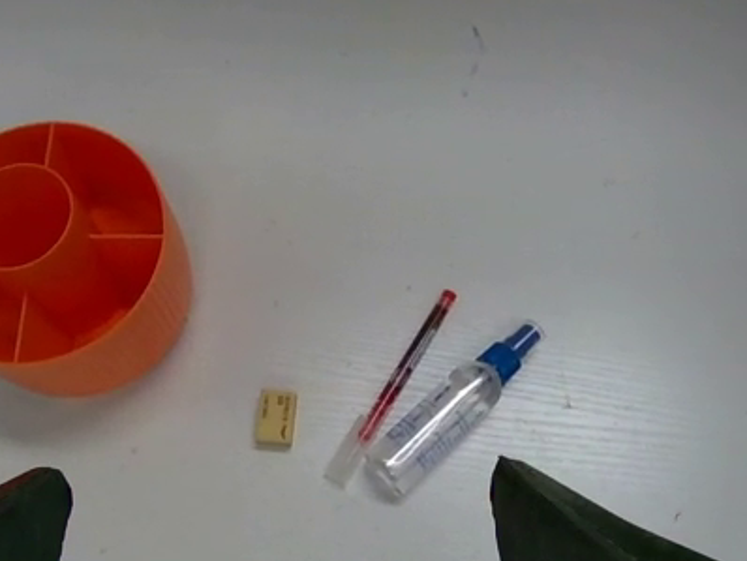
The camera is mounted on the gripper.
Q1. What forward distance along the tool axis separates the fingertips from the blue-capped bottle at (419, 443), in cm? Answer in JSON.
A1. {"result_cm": 16.6}

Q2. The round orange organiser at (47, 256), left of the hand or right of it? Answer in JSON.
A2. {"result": "left"}

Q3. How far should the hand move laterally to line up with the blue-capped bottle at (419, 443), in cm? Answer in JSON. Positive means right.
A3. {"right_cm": 7.2}

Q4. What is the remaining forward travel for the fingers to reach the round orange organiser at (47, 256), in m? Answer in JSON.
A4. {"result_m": 0.209}

